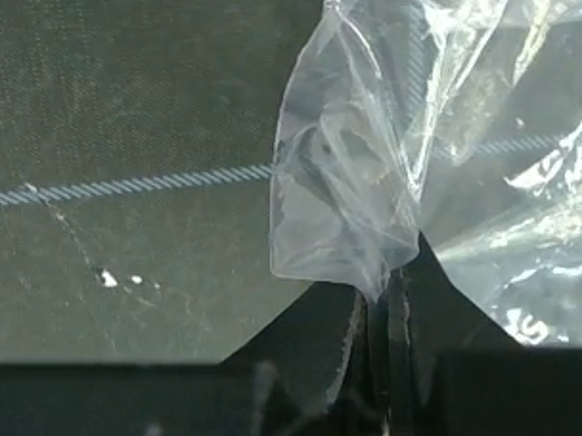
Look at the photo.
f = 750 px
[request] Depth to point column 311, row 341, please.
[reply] 8.8 cm.
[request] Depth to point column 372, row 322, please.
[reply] 9.6 cm.
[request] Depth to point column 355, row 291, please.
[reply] 10.5 cm.
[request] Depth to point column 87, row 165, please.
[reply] 16.1 cm.
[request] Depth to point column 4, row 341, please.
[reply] 18.1 cm.
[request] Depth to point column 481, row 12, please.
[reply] 14.6 cm.
